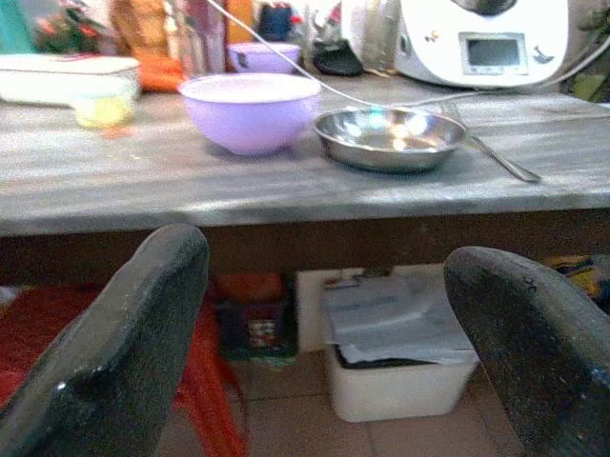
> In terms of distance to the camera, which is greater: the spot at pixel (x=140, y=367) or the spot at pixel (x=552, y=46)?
the spot at pixel (x=552, y=46)
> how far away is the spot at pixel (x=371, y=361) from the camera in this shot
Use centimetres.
approximately 80.3 cm
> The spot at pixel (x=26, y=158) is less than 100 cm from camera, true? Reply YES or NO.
YES
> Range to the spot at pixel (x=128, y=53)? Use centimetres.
approximately 78.9 cm
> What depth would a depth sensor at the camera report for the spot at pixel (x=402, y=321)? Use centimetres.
approximately 83.2 cm
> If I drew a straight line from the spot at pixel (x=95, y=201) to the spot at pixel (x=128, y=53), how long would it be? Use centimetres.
approximately 60.3 cm
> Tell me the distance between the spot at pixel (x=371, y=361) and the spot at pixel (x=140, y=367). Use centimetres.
approximately 79.7 cm
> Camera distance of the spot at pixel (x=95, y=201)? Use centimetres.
approximately 32.5 cm
